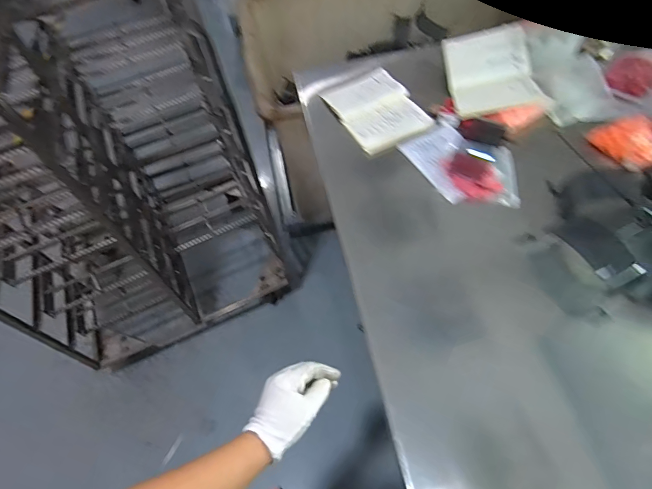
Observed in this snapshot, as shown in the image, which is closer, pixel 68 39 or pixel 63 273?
pixel 68 39

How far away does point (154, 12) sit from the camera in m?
1.15

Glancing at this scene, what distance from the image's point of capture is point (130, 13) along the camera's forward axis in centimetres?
113.4

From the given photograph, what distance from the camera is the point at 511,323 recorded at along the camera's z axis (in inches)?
52.00

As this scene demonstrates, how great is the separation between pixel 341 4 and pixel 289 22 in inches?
9.07

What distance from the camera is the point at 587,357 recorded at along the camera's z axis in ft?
3.33

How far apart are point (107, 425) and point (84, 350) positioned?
370 millimetres

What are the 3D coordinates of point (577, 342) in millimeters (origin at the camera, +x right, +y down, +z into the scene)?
(680, 265, 1062)

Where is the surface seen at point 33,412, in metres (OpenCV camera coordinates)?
(-1.124, 0.644, 1.511)

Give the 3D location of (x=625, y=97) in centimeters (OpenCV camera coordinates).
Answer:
(66.4, -32.6, 87.3)

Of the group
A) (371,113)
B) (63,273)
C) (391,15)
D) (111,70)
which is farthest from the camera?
(391,15)

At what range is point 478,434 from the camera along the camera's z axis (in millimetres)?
1237

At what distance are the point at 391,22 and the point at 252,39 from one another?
0.64 metres

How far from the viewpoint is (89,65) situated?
3.766 feet

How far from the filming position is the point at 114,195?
3.957 ft

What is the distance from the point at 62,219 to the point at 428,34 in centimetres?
157.1

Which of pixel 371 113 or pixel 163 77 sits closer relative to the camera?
pixel 371 113

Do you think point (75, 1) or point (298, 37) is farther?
point (298, 37)

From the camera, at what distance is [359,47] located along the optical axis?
67.82 inches

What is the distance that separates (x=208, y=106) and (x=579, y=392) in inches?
55.59

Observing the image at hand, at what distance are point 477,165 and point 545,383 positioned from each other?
72.7cm

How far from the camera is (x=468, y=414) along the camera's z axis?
1.30 metres

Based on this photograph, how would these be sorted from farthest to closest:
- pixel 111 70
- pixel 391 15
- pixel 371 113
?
pixel 391 15
pixel 111 70
pixel 371 113
